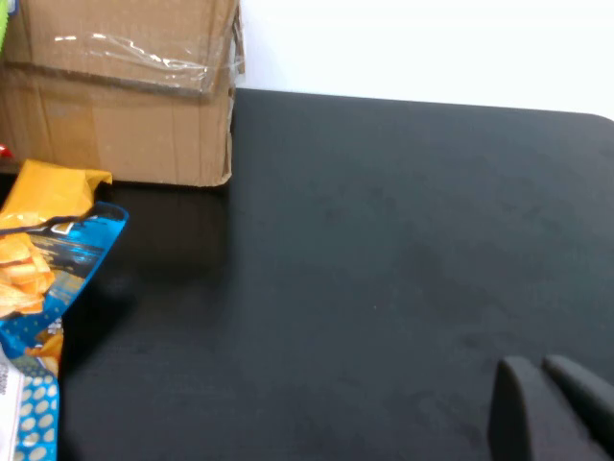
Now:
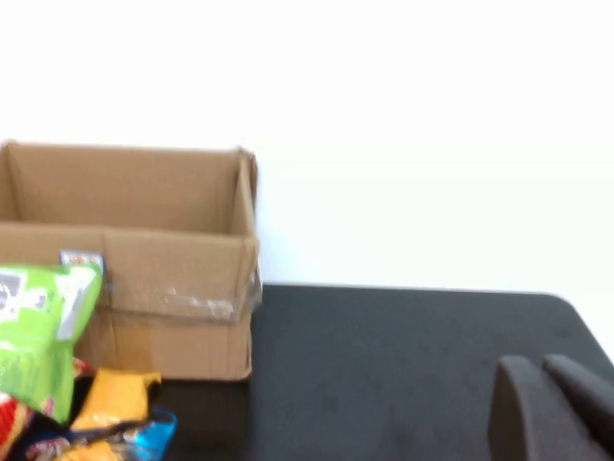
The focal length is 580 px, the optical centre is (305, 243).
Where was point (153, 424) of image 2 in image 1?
[95, 217]
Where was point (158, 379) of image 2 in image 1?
[108, 181]
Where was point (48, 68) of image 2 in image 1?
out of view
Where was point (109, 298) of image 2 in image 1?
[29, 47]
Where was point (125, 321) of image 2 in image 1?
[57, 92]
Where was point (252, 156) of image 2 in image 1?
out of view
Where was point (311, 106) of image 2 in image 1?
out of view
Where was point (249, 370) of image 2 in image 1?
[229, 176]
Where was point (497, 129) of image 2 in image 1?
out of view
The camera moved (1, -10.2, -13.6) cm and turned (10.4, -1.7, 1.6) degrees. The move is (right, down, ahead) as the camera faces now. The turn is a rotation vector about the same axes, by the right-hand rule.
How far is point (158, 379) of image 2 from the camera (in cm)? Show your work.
Match in image 1: (108, 181)
Lens distortion: small
Corrected for the turn = (108, 181) rotated by (-10.4, 1.7, -1.6) degrees = (127, 292)
Shift in y = 292 - 379 = -87 px
Pixels from centre = 292 - 243 = 49 px
Depth = (focal length * move down - pixels from centre * move ahead) / shift = (580 * (-10.2) - 49 * (-13.6)) / (-87) = (-5916 - (-666.4)) / (-87) = -5249.6 / (-87) = 60.3 cm
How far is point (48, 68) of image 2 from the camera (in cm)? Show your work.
Match in image 1: out of view, so can't triangulate
Depth: about 63.5 cm
